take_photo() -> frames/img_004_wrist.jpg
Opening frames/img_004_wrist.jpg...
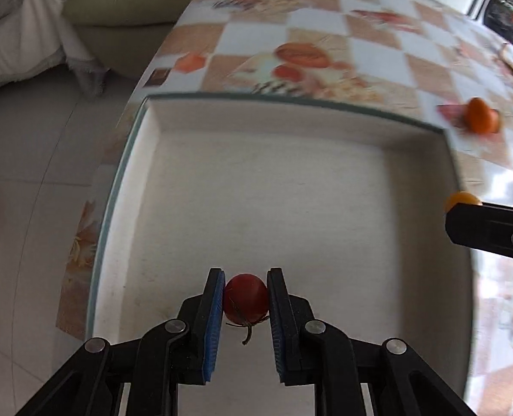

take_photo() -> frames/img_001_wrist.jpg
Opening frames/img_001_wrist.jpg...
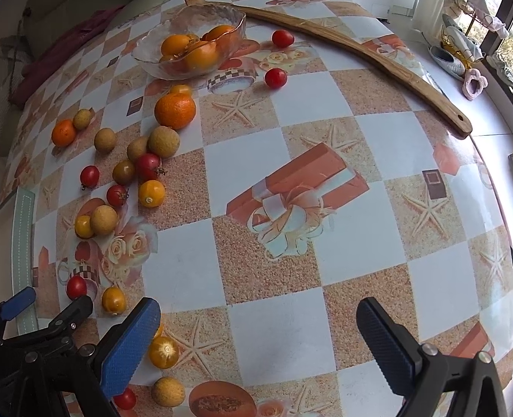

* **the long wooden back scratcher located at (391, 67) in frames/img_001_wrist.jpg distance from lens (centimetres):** 18
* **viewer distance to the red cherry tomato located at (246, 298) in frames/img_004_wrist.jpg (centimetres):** 11
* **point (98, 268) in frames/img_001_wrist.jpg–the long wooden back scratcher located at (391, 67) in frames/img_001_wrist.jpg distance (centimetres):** 35
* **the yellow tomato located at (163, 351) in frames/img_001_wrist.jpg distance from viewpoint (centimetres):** 13
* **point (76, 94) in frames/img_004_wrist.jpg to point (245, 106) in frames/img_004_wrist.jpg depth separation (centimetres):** 80
